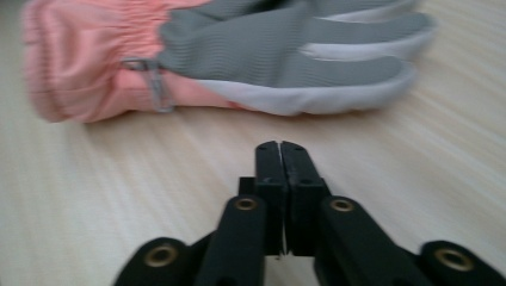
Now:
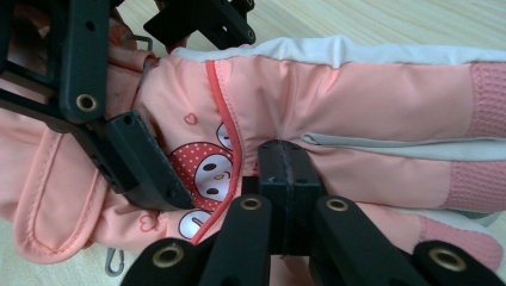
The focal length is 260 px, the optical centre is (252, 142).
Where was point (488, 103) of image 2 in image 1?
out of view
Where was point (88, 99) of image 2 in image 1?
moved
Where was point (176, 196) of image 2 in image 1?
moved
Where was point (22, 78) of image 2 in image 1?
moved
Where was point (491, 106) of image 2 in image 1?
out of view
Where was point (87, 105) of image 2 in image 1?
moved
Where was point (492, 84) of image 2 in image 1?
out of view
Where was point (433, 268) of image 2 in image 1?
on the gripper
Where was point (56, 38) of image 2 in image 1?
moved
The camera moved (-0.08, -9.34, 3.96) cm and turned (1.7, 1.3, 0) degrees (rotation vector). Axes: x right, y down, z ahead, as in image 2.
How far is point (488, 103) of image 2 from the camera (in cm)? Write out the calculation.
Match in image 1: out of view, so can't triangulate
Depth ≈ 7.8 cm
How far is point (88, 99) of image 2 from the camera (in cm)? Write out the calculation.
Match in image 1: it moved, so can't triangulate
Depth ≈ 8.8 cm
